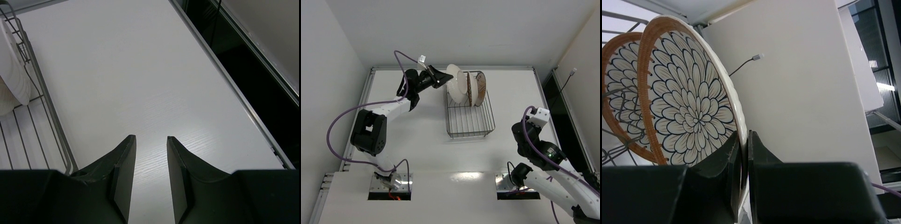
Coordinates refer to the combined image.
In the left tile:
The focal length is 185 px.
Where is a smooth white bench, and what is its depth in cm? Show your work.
Location: (141, 70)
Edge pixels: (65, 134), (210, 60)
Size in the image = √((210 - 65)² + (134 - 60)²) = 163 px
True size ≈ 38.0 cm
Distance = focal length · true size / size in the image = 185 · 38.0 / 163 = 43.1 cm
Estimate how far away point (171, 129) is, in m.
0.391
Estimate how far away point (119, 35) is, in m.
0.489
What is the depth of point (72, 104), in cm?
40.9
